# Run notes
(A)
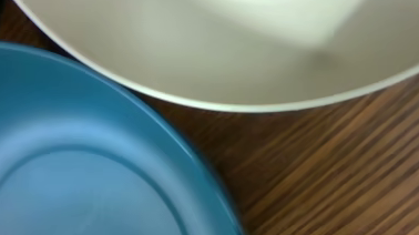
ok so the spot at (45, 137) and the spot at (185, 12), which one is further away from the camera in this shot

spot at (45, 137)

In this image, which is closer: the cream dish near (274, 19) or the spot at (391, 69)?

spot at (391, 69)

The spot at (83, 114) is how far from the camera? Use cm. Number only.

17.1

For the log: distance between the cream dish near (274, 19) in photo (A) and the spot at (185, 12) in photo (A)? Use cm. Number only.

3.7

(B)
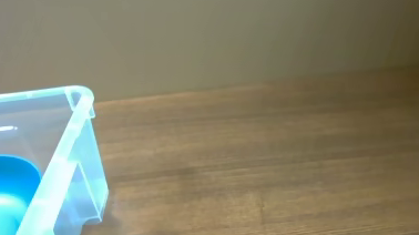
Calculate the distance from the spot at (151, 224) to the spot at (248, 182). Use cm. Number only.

12.9

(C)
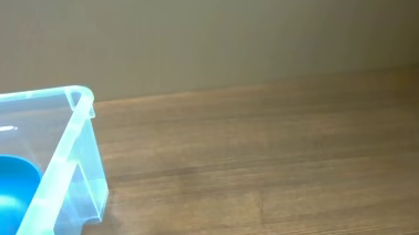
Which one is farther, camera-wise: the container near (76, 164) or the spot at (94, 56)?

spot at (94, 56)

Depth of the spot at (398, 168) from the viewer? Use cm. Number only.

43.9

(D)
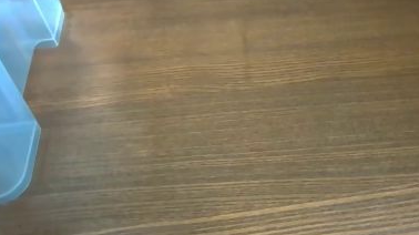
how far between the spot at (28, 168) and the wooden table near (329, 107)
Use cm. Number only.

25.1

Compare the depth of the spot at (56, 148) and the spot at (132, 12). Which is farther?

spot at (132, 12)

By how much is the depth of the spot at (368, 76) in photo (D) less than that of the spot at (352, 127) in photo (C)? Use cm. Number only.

19.8

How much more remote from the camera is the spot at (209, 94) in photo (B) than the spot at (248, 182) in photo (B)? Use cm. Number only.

20.6

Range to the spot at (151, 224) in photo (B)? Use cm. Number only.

41.9

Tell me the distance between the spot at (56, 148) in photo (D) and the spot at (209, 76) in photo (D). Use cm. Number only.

14.6

